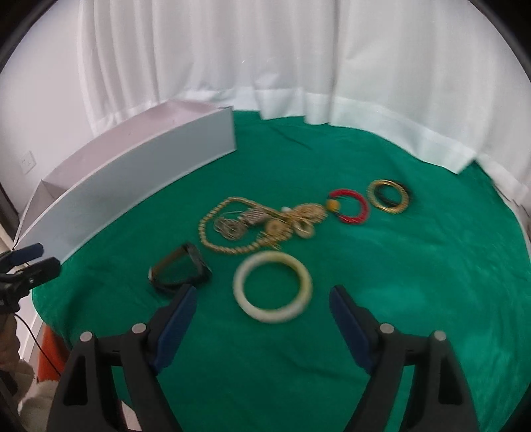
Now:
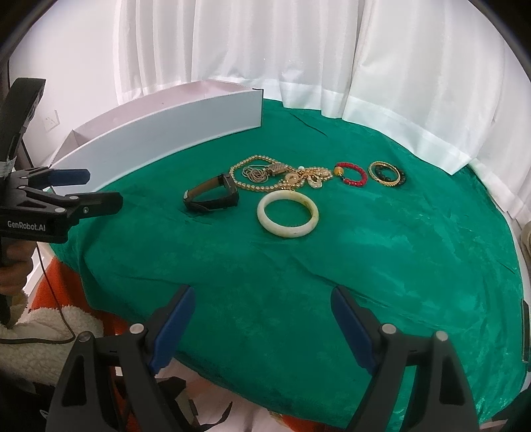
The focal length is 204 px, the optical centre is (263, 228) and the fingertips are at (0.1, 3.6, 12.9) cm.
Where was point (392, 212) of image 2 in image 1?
[401, 256]
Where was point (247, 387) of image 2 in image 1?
out of view
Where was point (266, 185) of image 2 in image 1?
[244, 243]
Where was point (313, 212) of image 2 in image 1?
[303, 281]
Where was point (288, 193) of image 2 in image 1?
[270, 255]
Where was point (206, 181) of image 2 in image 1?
[170, 253]
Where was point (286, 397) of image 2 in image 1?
out of view
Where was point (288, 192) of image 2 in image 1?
[271, 254]
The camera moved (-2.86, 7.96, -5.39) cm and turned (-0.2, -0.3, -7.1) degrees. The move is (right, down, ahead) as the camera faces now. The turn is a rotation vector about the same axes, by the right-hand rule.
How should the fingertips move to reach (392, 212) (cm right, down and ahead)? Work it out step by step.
Same point in image 1: (401, 256)
Lens distortion: too large to triangulate
Estimated depth ≈ 27.1 cm
Right of the camera ≈ 20.3 cm
Down from the camera ≈ -2.5 cm
From the fingertips = (right, down, depth) - fingertips = (20.3, -2.5, 27.1) - (0.1, 3.6, 12.9) = (20.2, -6.1, 14.2) cm
Between the fingers? no
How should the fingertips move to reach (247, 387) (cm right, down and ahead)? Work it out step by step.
Same point in image 1: out of view, so can't triangulate
Estimated depth ≈ 13.4 cm
Right of the camera ≈ -1.4 cm
Down from the camera ≈ 13.4 cm
From the fingertips = (right, down, depth) - fingertips = (-1.4, 13.4, 13.4) - (0.1, 3.6, 12.9) = (-1.5, 9.8, 0.5) cm
Between the fingers? no
